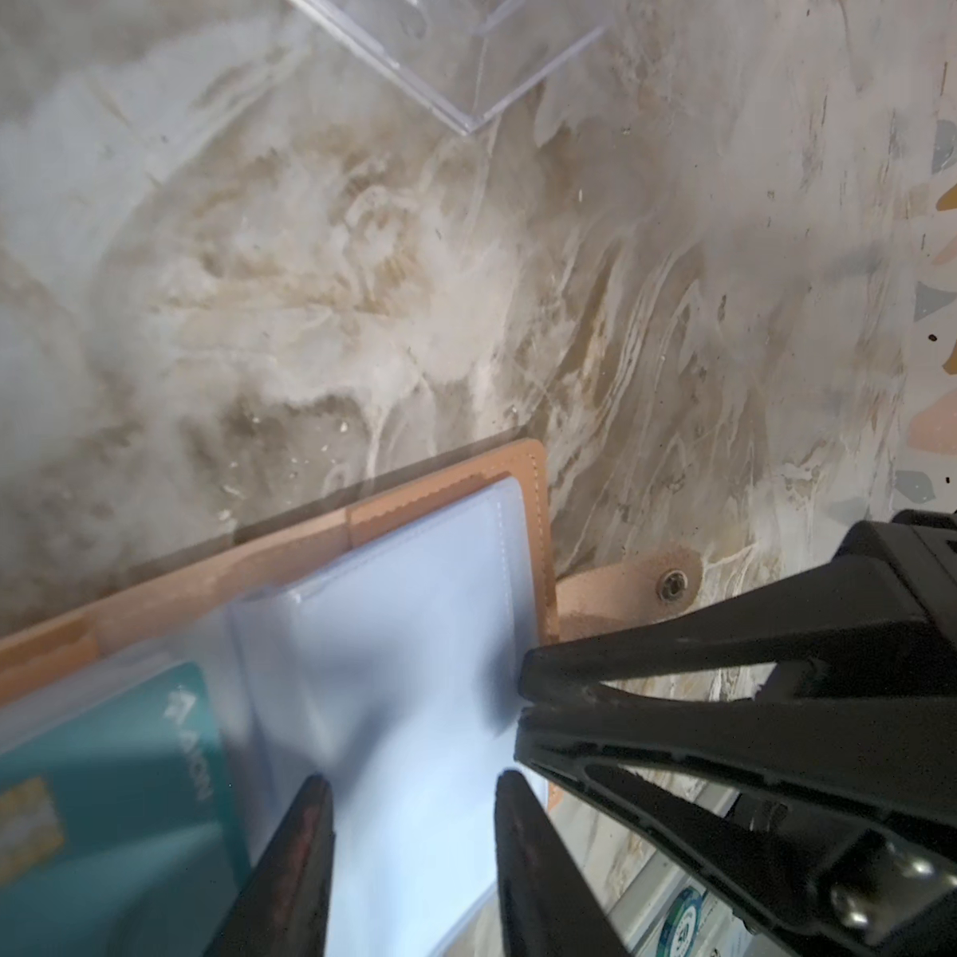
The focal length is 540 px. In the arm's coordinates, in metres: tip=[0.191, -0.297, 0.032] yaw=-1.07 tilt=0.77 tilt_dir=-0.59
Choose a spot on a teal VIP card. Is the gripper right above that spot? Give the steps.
Teal VIP card: pixel (80, 848)
Where the gripper would land: (360, 774)
Offset right in the picture ≈ -0.047 m
Offset up in the picture ≈ 0.011 m, ignoring height (the point only appears below the landing spot because of the viewpoint)
Picture right, in the arm's axes = (cos(yaw), sin(yaw)) = (cos(-1.07), sin(-1.07)) = (0.480, -0.877)
Picture up, in the arm's axes = (-sin(yaw), cos(yaw)) = (0.877, 0.480)
Move = offset right × picture right + offset up × picture up = -0.047 × (0.480, -0.877) + 0.011 × (0.877, 0.480) = (-0.013, 0.046) m
Goal = tip + move = (0.191, -0.297) + (-0.013, 0.046) = (0.178, -0.251) m
Length of the move = √((-0.013)² + 0.046²) = 0.048 m
Lined up (within 0.02 m)? 0.048 ≥ 0.02, so no
